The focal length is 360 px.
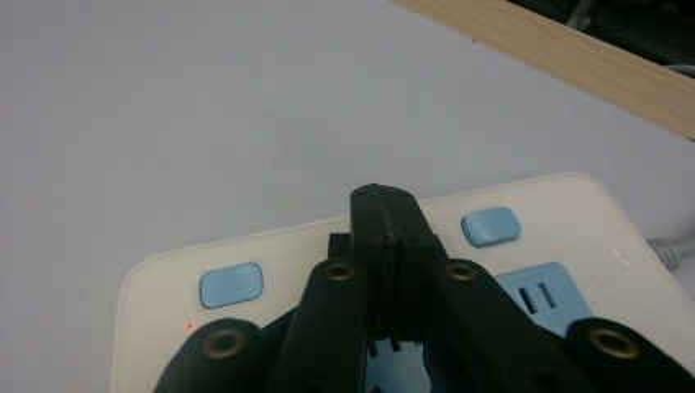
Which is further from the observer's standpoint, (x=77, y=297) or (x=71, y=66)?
(x=71, y=66)

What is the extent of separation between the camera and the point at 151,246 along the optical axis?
0.141m

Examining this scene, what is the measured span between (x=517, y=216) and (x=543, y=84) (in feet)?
0.398

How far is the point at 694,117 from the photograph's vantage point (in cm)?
22.4

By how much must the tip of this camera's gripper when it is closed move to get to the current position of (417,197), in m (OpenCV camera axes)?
(0.022, -0.006, 0.046)

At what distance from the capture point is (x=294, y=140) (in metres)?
0.173

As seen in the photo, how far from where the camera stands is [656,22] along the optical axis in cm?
132.9

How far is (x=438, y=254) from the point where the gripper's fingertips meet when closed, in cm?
3.9

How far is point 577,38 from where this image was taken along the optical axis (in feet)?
0.858

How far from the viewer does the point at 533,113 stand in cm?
18.9

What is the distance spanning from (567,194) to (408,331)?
3.42 inches

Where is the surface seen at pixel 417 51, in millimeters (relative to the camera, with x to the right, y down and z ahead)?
(42, -87, 214)

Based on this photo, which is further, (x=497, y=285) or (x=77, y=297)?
(x=77, y=297)

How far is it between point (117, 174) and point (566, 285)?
182 millimetres

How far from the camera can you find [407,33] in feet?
0.732

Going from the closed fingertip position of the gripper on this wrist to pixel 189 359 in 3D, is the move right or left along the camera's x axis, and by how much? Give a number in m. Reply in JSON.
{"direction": "left", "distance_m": 0.033}

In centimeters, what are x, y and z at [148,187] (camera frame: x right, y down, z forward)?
(-8.7, -0.4, 15.6)

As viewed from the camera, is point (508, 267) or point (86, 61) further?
point (86, 61)

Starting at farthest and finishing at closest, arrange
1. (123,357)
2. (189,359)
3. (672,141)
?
(672,141), (123,357), (189,359)

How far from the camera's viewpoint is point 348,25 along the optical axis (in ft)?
0.742

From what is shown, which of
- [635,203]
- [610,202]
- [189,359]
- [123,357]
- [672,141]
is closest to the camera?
[189,359]

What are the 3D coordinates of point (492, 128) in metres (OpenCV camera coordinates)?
(0.075, -0.035, 0.182)

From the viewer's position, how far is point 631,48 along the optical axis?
125.3cm

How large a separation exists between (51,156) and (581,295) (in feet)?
0.722

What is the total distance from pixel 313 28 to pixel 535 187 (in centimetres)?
16.5

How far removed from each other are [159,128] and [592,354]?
186 mm

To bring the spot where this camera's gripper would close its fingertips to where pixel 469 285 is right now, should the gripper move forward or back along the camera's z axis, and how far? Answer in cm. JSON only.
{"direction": "back", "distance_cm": 4.7}
